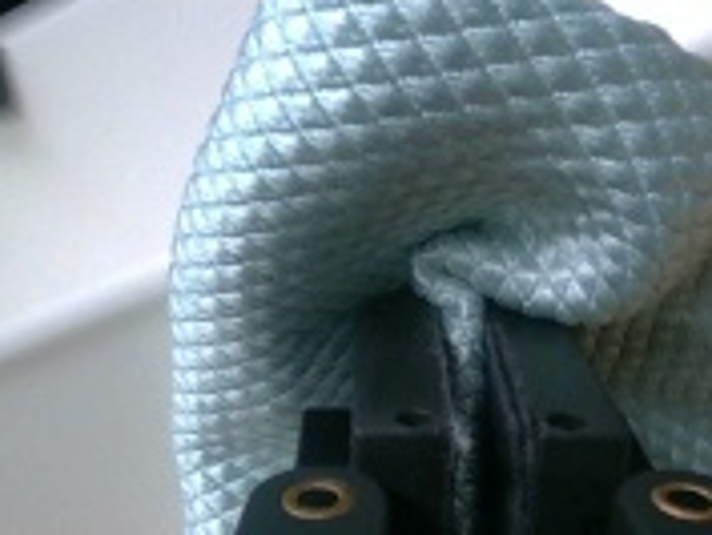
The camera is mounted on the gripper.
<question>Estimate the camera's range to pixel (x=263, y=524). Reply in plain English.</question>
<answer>Measured from the camera, pixel (x=263, y=524) is 6.8 cm away.</answer>
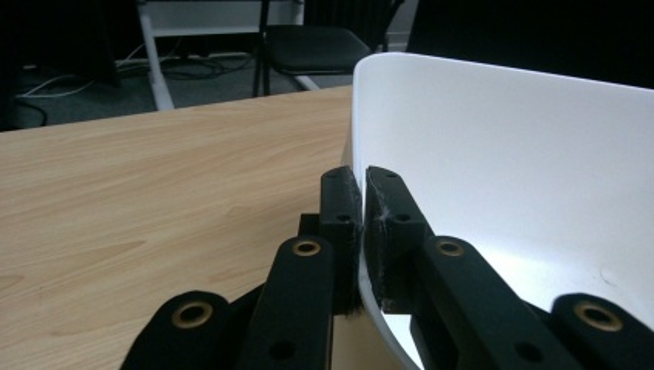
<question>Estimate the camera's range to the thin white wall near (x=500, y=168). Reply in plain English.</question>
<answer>Measured from the camera, the thin white wall near (x=500, y=168) is 22.9 cm away.</answer>
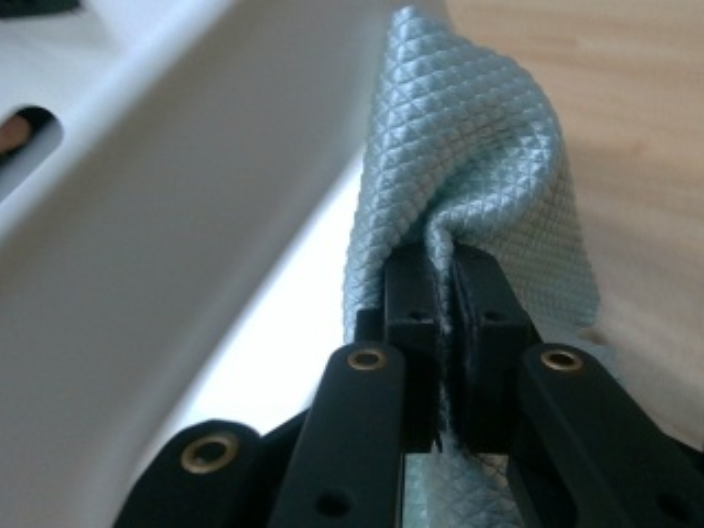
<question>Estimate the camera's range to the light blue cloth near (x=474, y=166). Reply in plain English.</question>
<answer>Measured from the camera, the light blue cloth near (x=474, y=166) is 10.9 cm away.</answer>
